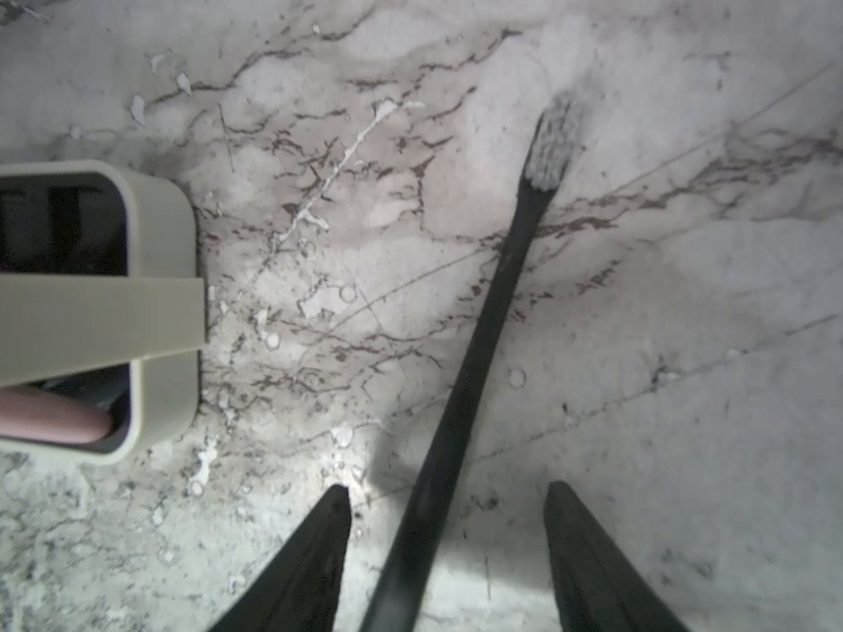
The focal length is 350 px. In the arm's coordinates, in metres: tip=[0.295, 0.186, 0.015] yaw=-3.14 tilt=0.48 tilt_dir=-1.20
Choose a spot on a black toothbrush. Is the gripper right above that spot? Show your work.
Black toothbrush: pixel (493, 296)
Spot straight below the gripper: (449, 508)
Gap right in the image ≈ 0.011 m
Gap up in the image ≈ 0.054 m
Image right, in the arm's axes = (cos(yaw), sin(yaw)) = (cos(-3.14), sin(-3.14)) = (-1.000, -0.002)
Image up, in the arm's axes = (-sin(yaw), cos(yaw)) = (0.002, -1.000)
Move = gap right × image right + gap up × image up = 0.011 × (-1.000, -0.002) + 0.054 × (0.002, -1.000) = (-0.011, -0.054) m
New position = tip + move = (0.295, 0.186) + (-0.011, -0.054) = (0.284, 0.132) m
Distance to move = √((-0.011)² + (-0.054)²) = 0.055 m
Lined up (within 0.02 m)? 0.055 ≥ 0.02, so no
